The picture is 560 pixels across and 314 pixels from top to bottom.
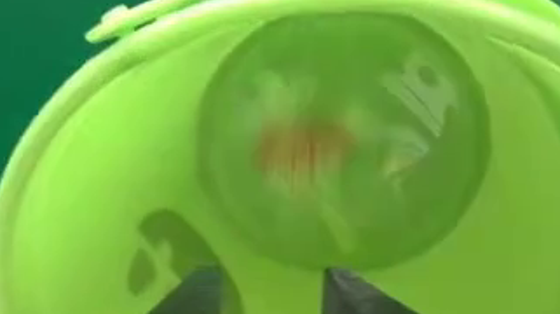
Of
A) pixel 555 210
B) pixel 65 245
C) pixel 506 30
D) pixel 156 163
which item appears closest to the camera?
pixel 506 30

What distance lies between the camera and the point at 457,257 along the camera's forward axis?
205 millimetres

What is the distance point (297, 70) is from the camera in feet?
0.663

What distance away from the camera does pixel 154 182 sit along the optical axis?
18.6 cm

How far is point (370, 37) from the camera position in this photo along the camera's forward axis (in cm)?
19.6

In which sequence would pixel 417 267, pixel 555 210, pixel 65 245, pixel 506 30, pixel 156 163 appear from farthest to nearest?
pixel 417 267
pixel 156 163
pixel 555 210
pixel 65 245
pixel 506 30

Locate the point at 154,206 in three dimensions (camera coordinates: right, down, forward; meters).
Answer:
(-0.042, 0.016, 0.185)

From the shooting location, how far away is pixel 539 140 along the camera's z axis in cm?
17.2

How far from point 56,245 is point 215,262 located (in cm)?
8.4

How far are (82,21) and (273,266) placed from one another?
11.8 cm

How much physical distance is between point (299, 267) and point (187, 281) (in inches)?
5.40

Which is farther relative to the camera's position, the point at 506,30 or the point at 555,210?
the point at 555,210

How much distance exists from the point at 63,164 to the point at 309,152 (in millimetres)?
107

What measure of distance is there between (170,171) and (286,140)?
1.77 inches

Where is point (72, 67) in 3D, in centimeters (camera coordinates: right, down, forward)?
(-8.0, -3.5, 21.6)

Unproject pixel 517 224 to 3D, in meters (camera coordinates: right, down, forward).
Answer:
(0.074, 0.021, 0.183)

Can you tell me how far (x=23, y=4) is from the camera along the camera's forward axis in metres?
0.209

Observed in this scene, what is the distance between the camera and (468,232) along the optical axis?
205 millimetres

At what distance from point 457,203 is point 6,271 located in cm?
15.6

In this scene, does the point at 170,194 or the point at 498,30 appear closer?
the point at 498,30

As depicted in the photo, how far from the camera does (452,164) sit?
20.7 cm

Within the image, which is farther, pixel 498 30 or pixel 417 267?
pixel 417 267

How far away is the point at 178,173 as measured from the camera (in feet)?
0.659
